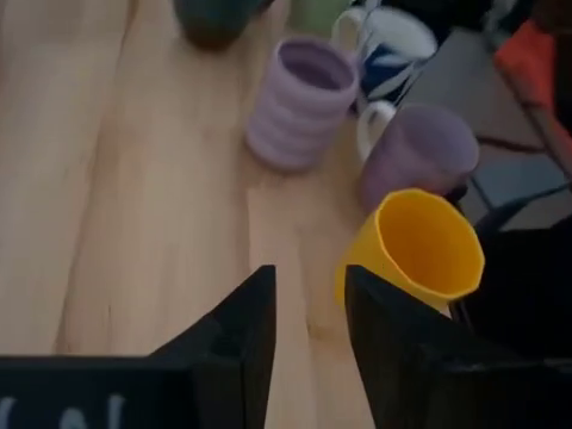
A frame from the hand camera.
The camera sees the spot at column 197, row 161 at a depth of 380 mm.
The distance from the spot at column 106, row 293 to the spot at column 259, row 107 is 209 mm.
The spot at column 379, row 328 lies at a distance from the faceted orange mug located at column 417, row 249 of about 270 mm.
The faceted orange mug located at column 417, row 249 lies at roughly 331 mm from the camera.
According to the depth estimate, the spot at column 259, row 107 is 365 mm from the camera.
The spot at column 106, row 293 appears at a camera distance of 287 mm.
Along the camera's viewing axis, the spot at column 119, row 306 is 284 mm out.
